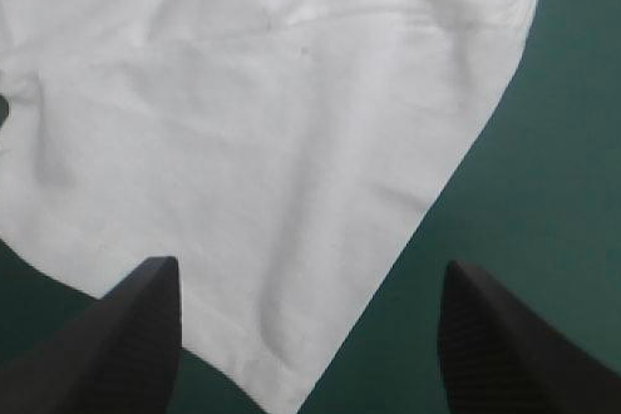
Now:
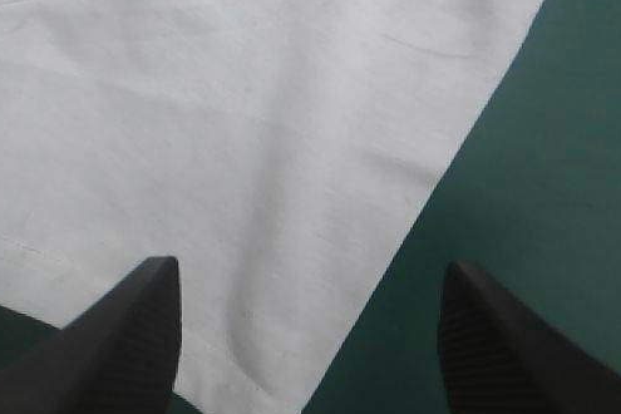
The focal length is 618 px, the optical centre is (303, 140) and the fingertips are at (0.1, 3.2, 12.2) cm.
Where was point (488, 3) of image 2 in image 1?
[469, 76]
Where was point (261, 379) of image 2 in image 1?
[284, 357]
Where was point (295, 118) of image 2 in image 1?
[318, 155]
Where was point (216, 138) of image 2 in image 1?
[255, 167]
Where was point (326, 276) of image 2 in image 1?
[338, 278]
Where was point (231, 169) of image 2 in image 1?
[266, 192]
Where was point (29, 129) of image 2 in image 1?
[110, 154]
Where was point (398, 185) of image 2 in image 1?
[397, 210]
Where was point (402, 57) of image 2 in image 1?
[403, 112]
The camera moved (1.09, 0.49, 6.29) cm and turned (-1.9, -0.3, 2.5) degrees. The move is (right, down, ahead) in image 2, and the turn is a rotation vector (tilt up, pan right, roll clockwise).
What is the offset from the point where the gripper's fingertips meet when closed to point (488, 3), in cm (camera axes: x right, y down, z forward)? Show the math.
In image 1: (469, 76)
Lens distortion: small
Corrected for the turn = (469, 76) rotated by (1.9, 0.3, -2.5) degrees = (470, 48)
Parallax in y = 48 - 3 = 45 px
Pixels from centre = 48 - 140 = -92 px
Depth = (focal length * move down - pixels from centre * move ahead) / parallax = (618 * 0.49 - (-92) * 6.29) / 45 = (302.82 - (-578.68)) / 45 = 881.5 / 45 = 19.6 cm
Right of the camera = (x - centre x) * depth / focal length = (488 - 303) * 19.6 / 618 = 5.9 cm
Down from the camera = (y - centre y) * depth / focal length = (3 - 140) * 19.6 / 618 = -4.3 cm
Offset = (right, down, depth) - fingertips = (5.9, -4.3, 19.6) - (0.1, 3.2, 12.2) = (5.8, -7.5, 7.4) cm
Is that point where the fingertips would close? no
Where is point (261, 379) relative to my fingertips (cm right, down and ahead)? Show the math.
In image 1: (284, 357)
Lens distortion: small
Corrected for the turn = (284, 357) rotated by (1.9, 0.3, -2.5) degrees = (296, 335)
Parallax in y = 335 - 379 = -44 px
Pixels from centre = 335 - 140 = 195 px
Depth = (focal length * move down - pixels from centre * move ahead) / parallax = (618 * 0.49 - 195 * 6.29) / (-44) = (302.82 - 1226.55) / (-44) = -923.73 / (-44) = 21.0 cm
Right of the camera = (x - centre x) * depth / focal length = (261 - 303) * 21.0 / 618 = -1.4 cm
Down from the camera = (y - centre y) * depth / focal length = (379 - 140) * 21.0 / 618 = 8.1 cm
Offset = (right, down, depth) - fingertips = (-1.4, 8.1, 21.0) - (0.1, 3.2, 12.2) = (-1.5, 4.9, 8.8) cm
Is that point where the fingertips would close? no
